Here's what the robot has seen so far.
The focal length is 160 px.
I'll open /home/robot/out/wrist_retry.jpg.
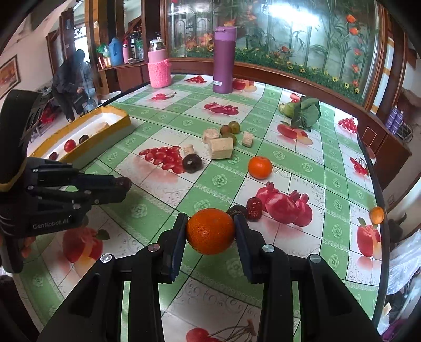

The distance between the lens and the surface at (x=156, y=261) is seven centimetres.
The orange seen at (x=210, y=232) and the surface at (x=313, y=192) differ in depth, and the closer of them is the orange seen at (x=210, y=232).
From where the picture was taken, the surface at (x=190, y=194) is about twenty-one centimetres away.
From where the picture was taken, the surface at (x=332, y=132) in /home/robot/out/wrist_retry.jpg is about thirty-five centimetres away.
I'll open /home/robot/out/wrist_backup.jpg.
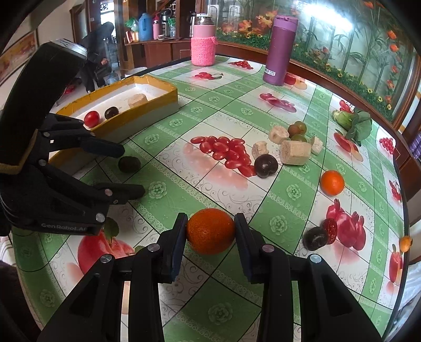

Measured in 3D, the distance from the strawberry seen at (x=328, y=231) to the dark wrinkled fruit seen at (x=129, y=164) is twenty-three centimetres.
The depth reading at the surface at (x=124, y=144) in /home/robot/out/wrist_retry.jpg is twenty-eight centimetres.
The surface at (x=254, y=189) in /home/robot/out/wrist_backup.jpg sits seventeen centimetres from the camera.
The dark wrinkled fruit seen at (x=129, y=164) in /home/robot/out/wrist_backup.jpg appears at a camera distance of seventeen centimetres.
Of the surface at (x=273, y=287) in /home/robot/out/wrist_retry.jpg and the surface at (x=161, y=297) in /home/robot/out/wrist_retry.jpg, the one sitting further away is the surface at (x=161, y=297) in /home/robot/out/wrist_retry.jpg.
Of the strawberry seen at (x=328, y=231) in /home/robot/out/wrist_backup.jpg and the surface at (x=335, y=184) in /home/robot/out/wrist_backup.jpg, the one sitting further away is the surface at (x=335, y=184) in /home/robot/out/wrist_backup.jpg.
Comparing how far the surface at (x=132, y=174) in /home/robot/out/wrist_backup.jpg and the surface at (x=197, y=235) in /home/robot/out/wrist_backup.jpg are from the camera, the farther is the surface at (x=132, y=174) in /home/robot/out/wrist_backup.jpg.
